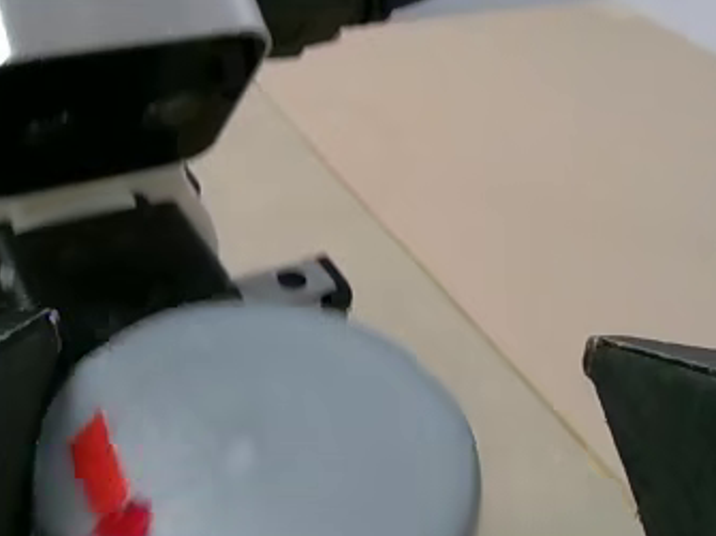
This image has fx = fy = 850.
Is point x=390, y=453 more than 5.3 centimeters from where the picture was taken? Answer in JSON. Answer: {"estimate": true}
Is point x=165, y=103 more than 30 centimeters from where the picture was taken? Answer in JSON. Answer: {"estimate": false}
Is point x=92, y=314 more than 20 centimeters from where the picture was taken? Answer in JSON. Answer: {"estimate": false}
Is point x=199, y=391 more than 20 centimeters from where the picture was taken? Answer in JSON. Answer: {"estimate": false}
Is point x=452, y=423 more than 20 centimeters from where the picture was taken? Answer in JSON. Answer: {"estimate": false}
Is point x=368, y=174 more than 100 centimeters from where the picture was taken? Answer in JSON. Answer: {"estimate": false}
